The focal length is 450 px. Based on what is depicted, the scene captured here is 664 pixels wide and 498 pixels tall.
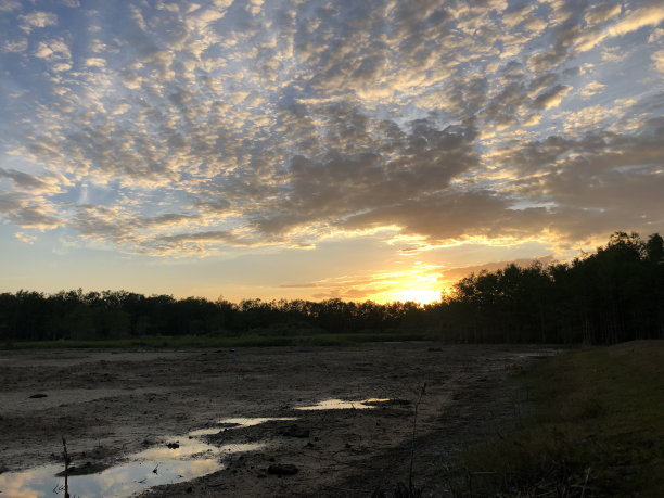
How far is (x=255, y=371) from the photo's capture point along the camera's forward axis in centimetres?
4103

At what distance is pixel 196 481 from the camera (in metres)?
11.1

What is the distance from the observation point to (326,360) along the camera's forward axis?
54125mm

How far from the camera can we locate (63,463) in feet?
43.3

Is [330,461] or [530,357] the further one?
[530,357]

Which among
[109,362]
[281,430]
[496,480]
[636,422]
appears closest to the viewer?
[496,480]

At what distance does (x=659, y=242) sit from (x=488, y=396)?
68698 millimetres

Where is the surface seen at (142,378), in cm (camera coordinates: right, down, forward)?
(-1522, 1038, 3634)

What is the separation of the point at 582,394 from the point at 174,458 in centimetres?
1655

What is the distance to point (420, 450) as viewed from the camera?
13.7 meters

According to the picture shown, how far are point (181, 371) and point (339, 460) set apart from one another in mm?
32466

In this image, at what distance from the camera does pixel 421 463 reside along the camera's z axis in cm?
1219

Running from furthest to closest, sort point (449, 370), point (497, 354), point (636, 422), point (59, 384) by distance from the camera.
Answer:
point (497, 354) > point (449, 370) > point (59, 384) > point (636, 422)

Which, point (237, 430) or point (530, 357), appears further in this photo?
point (530, 357)

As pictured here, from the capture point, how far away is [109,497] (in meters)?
10.2

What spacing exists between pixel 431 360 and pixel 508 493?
4765 centimetres

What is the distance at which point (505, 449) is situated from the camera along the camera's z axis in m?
10.8

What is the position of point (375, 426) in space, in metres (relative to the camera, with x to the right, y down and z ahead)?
(1.68, 6.80, 17.28)

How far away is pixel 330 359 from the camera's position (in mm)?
56250

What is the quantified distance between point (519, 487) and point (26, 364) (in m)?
57.2

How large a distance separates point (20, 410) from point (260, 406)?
11180 mm

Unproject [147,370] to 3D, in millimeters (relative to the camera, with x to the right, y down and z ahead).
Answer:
(-17572, 11543, 42938)

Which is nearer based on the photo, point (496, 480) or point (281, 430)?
point (496, 480)
